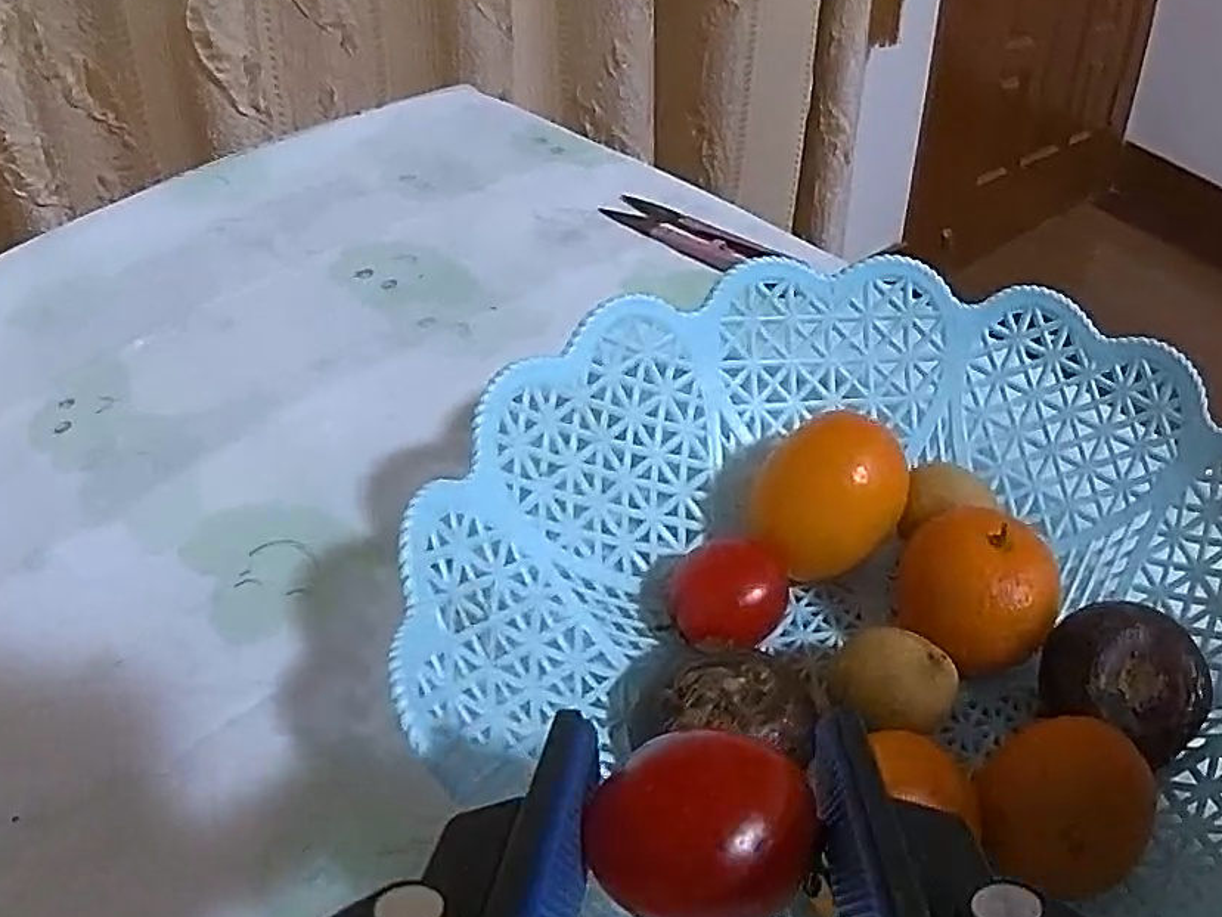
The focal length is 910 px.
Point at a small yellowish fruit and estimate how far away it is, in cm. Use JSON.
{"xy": [895, 675], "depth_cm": 18.4}
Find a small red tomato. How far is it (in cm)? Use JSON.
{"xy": [728, 591], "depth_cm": 20.4}
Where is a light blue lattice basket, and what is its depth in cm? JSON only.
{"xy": [570, 476], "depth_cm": 21.4}
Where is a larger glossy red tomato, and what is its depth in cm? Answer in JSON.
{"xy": [703, 830], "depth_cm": 10.1}
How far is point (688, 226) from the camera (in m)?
0.36
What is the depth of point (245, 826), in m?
0.18
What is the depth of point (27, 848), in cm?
16.3
